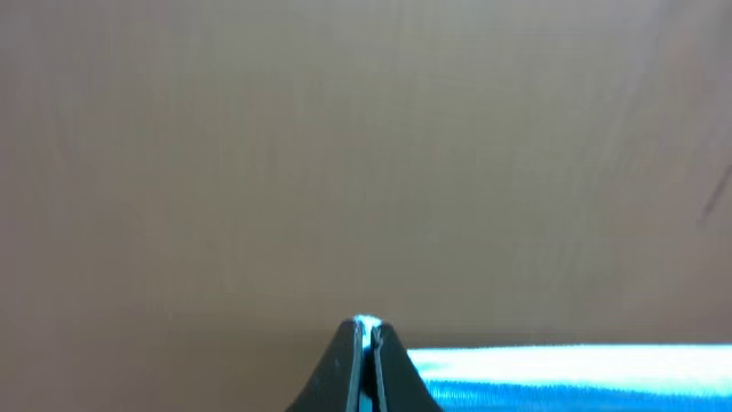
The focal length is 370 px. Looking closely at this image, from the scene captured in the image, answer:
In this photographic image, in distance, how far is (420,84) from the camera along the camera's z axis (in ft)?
0.955

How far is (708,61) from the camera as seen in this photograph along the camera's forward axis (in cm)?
33.1

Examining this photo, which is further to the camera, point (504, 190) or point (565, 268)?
point (565, 268)

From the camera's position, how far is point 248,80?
26.7 cm

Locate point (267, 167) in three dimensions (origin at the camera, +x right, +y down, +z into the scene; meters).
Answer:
(-0.080, -0.032, 0.299)

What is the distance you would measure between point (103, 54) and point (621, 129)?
429 mm

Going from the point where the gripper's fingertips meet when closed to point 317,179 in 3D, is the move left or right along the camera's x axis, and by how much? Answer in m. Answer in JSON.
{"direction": "left", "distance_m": 0.041}

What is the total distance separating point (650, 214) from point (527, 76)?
0.235 metres

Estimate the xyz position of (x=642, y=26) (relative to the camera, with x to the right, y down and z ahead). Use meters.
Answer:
(0.227, -0.148, 0.303)

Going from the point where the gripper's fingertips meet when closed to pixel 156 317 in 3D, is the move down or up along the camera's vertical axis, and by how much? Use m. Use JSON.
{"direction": "down", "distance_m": 0.071}

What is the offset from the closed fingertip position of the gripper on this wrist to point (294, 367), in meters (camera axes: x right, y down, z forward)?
(-0.079, 0.143, 0.310)

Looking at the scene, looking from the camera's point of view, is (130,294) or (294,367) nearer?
(130,294)

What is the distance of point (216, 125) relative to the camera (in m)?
0.277

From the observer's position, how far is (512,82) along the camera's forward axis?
0.305m

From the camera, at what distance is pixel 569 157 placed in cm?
35.0

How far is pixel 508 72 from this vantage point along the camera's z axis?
0.983ft

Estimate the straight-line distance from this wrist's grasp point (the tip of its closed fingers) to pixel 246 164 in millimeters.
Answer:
231

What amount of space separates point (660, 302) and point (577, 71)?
0.354 meters

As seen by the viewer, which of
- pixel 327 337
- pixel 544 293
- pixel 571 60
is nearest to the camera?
pixel 571 60

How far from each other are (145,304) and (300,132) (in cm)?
21.9

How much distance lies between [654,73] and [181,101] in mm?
396

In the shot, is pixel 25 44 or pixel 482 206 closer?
pixel 25 44

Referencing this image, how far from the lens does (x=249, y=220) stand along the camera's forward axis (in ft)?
1.043

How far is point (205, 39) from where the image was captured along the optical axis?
0.250 m

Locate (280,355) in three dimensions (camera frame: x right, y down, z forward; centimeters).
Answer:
(-9.2, 15.8, 39.5)

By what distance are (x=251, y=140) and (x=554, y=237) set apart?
316 mm

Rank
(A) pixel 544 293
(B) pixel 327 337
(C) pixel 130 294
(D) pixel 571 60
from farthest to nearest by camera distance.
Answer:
(A) pixel 544 293, (B) pixel 327 337, (C) pixel 130 294, (D) pixel 571 60
